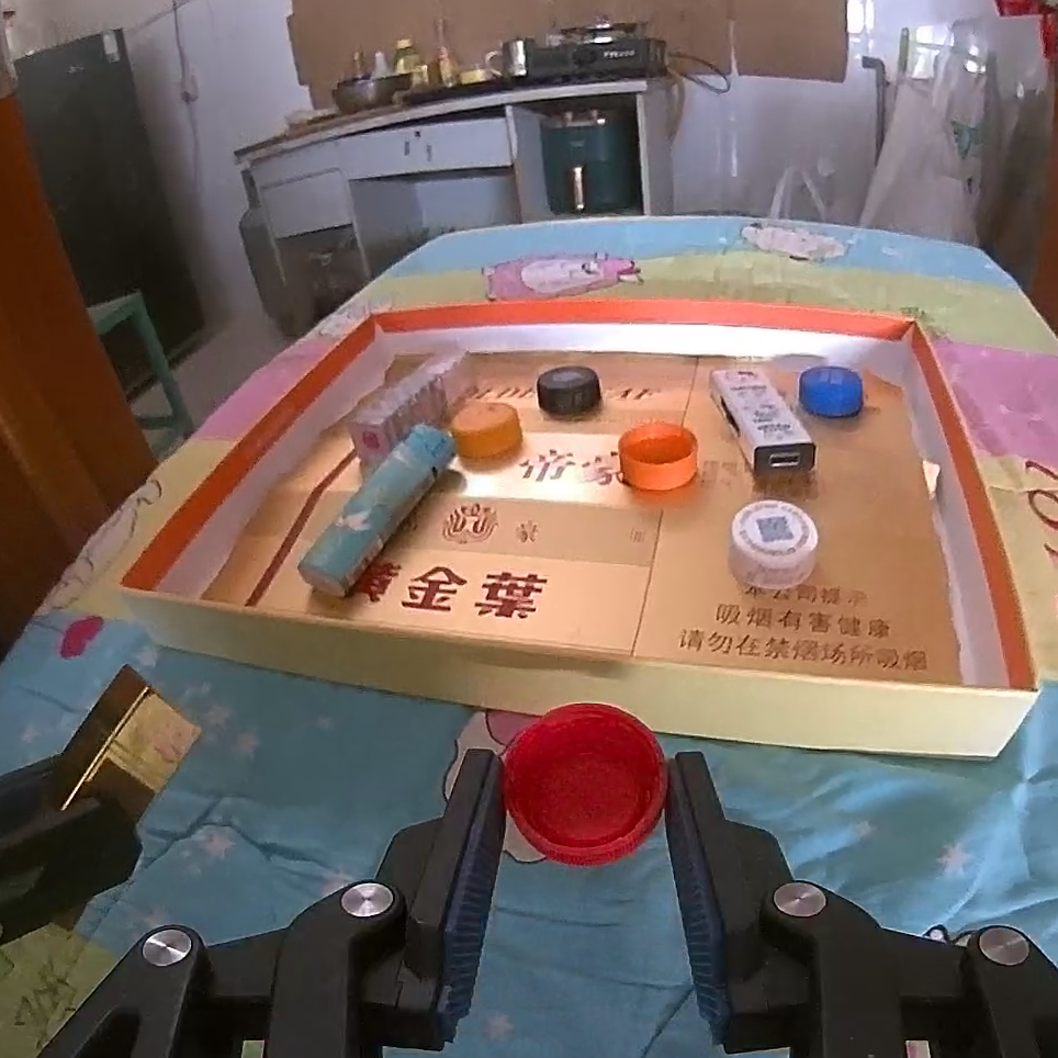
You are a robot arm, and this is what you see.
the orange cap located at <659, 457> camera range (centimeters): 26
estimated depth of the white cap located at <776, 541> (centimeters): 21
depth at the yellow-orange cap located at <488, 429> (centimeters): 27
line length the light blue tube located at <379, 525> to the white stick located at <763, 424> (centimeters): 15
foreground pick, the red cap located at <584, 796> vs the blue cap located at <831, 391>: red cap
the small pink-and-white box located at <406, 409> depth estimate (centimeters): 29
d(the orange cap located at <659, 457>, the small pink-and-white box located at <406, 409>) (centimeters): 12
